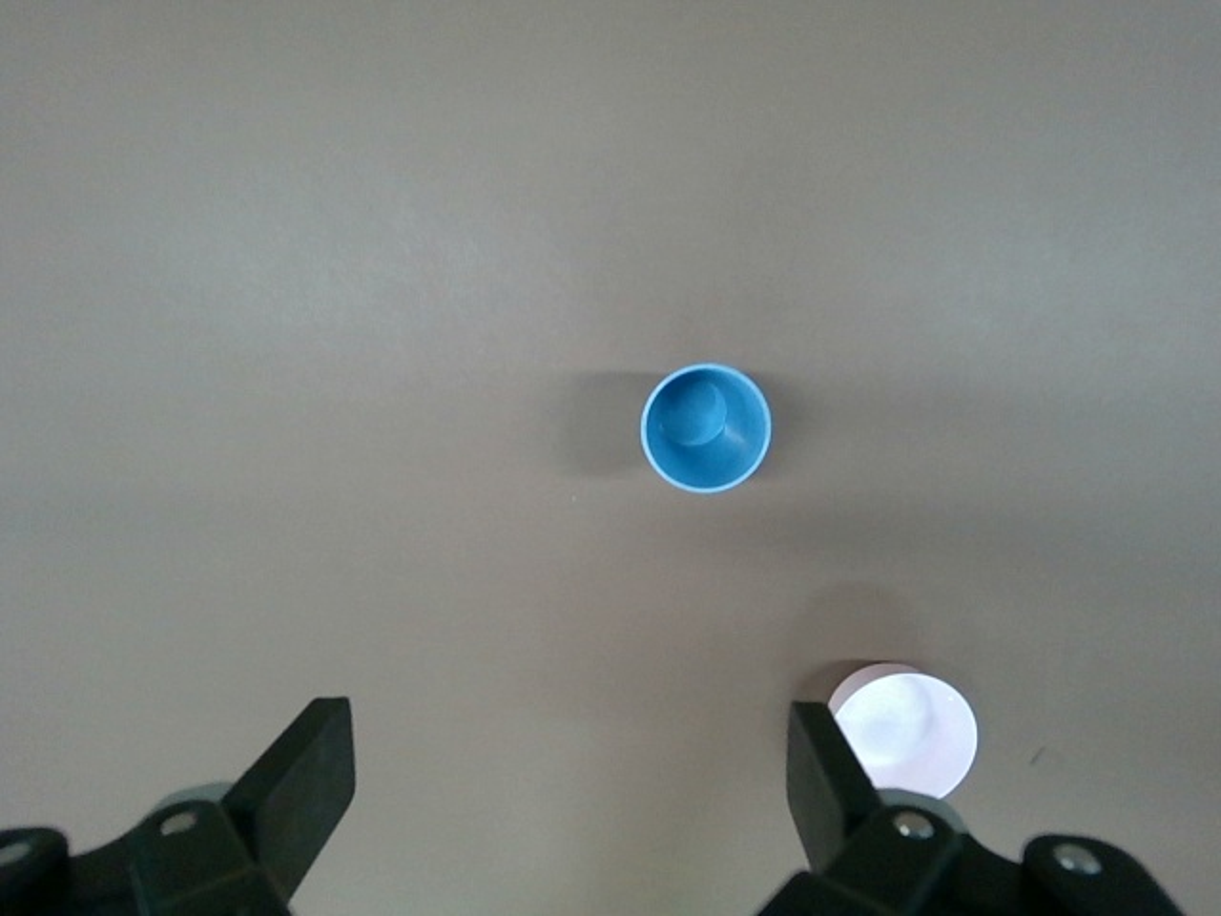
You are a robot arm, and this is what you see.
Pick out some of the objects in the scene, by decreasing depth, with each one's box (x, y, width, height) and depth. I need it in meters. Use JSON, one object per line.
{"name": "white cup", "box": [828, 664, 151, 134], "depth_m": 0.609}
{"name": "blue cup", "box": [641, 364, 130, 130], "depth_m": 0.572}

